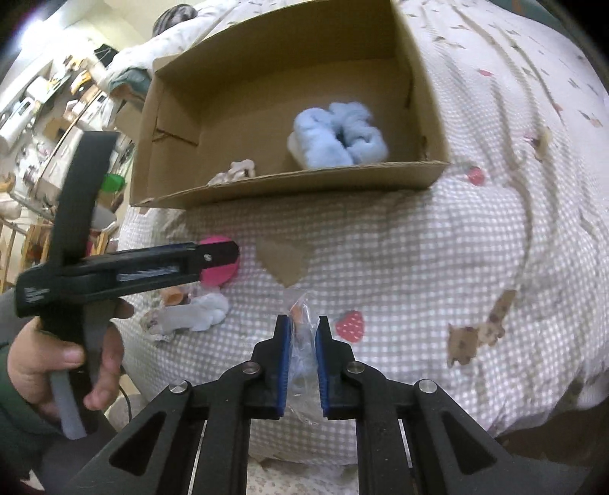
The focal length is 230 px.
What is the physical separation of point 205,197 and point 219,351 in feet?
0.458

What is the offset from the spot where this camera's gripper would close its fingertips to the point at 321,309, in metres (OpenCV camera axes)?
(0.013, -0.001, 0.051)

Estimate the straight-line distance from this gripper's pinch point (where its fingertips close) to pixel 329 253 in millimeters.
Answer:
75

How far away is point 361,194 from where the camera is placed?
182 mm

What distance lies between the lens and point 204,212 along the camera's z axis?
0.243 metres

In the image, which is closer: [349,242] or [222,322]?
[349,242]

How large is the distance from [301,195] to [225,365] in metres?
0.162

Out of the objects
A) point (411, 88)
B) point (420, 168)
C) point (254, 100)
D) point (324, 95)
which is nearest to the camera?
point (420, 168)

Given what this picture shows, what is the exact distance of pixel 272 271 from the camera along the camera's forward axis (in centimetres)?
20.1

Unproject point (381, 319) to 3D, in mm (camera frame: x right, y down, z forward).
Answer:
(57, 40, 158)

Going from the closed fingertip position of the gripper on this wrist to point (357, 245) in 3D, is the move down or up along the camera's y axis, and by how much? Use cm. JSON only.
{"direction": "up", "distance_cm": 5.1}

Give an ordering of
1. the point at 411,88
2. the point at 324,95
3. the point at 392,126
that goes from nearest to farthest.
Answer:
1. the point at 411,88
2. the point at 392,126
3. the point at 324,95

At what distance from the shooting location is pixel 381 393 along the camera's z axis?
0.206 ft

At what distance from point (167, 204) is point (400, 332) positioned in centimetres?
24.4

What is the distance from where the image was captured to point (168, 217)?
0.268 meters

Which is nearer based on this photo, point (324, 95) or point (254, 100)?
point (324, 95)

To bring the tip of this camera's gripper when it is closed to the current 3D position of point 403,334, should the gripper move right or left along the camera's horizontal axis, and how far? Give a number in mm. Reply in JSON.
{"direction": "right", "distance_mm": 69}

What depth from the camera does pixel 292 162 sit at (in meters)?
0.230

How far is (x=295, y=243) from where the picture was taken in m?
0.197

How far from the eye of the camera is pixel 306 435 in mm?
144

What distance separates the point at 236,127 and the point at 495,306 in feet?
1.081

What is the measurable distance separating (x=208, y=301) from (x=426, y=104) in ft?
0.769

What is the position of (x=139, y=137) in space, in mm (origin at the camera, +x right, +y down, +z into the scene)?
(-183, -142, 187)

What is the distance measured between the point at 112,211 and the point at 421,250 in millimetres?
2254

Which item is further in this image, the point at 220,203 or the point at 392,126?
the point at 220,203

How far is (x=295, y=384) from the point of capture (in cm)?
10.8

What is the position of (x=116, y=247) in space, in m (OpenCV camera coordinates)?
(-1.285, -0.116, 1.241)
